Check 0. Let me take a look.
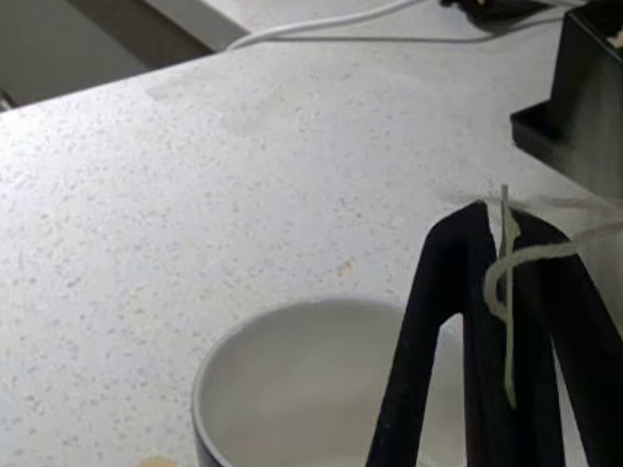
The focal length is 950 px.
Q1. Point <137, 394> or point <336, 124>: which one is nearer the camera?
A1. Point <137, 394>

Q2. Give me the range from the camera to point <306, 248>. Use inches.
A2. Approximately 19.9 inches

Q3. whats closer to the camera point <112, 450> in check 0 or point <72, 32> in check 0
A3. Point <112, 450> in check 0

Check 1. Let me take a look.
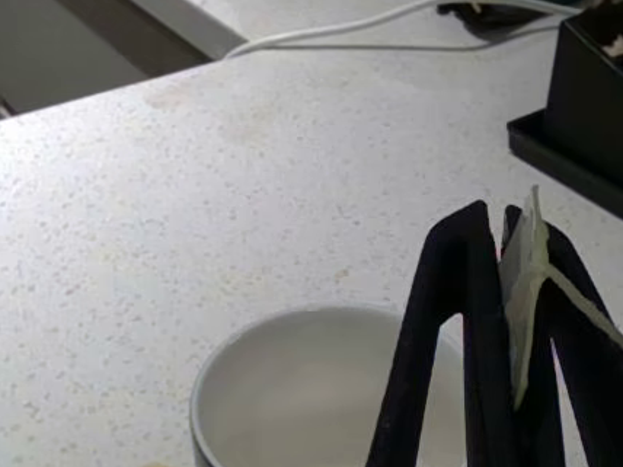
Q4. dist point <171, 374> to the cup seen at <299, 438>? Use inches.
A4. Approximately 4.4 inches

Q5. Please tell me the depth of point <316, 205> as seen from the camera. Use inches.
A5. Approximately 21.6 inches

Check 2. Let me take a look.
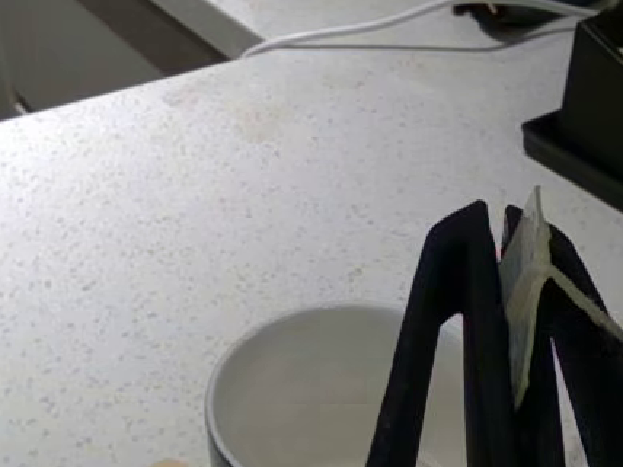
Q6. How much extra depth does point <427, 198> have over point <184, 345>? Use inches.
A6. Approximately 3.8 inches

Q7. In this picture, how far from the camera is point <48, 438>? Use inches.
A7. Approximately 16.2 inches

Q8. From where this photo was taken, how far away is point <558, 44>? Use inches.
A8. Approximately 28.5 inches

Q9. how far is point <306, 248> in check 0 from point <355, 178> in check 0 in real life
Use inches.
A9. Approximately 2.9 inches

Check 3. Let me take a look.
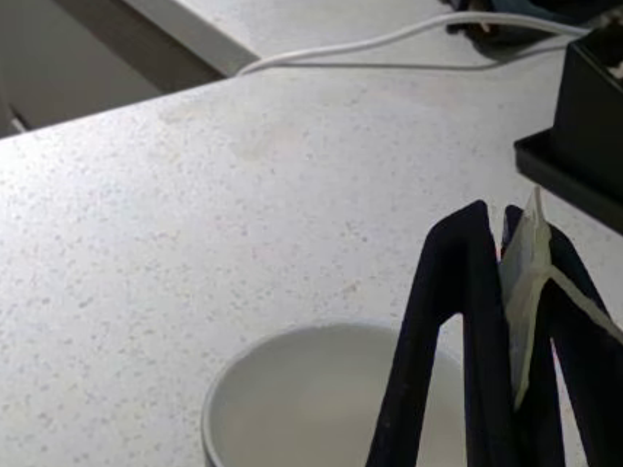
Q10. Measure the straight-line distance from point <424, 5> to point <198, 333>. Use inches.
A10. Approximately 17.7 inches

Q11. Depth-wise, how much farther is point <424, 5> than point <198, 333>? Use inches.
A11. Approximately 13.6 inches

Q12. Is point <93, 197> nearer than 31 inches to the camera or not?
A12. Yes

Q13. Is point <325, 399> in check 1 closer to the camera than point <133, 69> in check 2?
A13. Yes

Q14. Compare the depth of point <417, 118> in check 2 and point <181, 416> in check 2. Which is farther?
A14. Point <417, 118> in check 2

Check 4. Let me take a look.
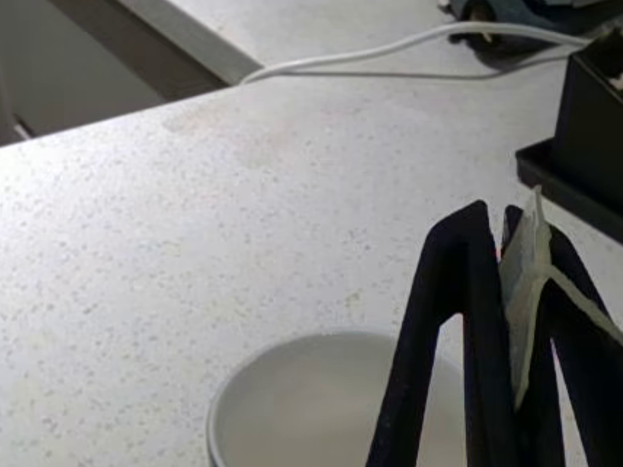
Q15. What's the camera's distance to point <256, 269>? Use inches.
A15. Approximately 20.8 inches

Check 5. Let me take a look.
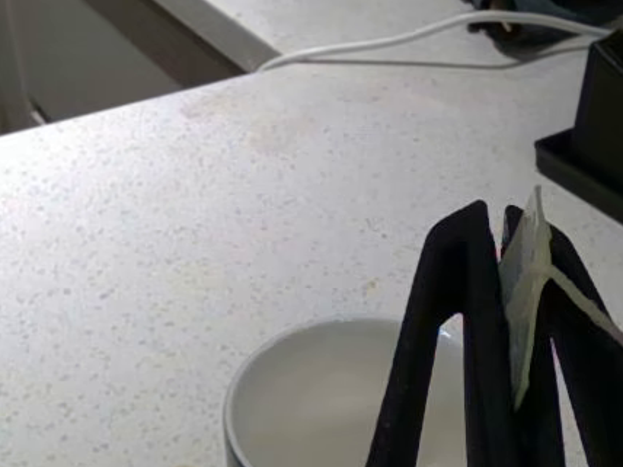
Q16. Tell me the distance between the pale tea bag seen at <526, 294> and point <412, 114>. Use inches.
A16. Approximately 22.2 inches

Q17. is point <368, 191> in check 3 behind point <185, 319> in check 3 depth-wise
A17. Yes

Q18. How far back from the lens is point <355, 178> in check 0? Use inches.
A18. Approximately 22.1 inches

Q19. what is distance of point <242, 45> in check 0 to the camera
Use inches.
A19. Approximately 27.7 inches

